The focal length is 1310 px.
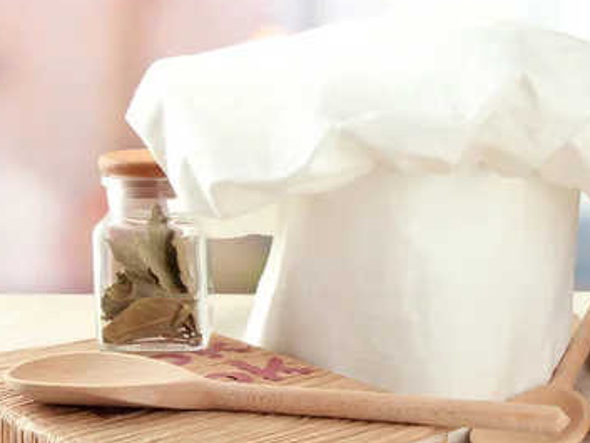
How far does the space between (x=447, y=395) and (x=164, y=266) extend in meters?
0.18

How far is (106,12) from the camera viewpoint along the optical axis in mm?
1165

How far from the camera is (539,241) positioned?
0.73 metres

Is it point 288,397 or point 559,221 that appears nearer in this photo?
point 288,397

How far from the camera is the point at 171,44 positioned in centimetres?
117

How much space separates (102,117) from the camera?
1.19 metres

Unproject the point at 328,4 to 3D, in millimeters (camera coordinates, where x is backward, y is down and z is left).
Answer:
(-1150, -189, -29)

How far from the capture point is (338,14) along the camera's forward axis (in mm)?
1150

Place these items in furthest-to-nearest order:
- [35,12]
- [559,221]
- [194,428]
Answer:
[35,12], [559,221], [194,428]

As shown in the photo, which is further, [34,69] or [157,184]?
[34,69]

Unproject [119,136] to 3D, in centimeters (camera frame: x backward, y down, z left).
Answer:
(-120, -8, 16)

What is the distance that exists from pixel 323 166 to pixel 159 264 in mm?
165

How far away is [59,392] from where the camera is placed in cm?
64

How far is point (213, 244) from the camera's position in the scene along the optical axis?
1189 mm

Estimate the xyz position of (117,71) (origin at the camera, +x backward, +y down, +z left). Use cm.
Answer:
(-118, -13, 16)

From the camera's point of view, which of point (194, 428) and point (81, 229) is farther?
point (81, 229)

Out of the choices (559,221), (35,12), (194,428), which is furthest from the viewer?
(35,12)

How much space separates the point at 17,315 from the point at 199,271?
325mm

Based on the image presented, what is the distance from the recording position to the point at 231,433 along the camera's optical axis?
0.61 meters

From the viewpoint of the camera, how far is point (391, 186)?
2.22ft

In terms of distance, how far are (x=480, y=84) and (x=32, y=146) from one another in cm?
67

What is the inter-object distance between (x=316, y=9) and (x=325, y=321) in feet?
1.62

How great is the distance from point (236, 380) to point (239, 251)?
0.51 m
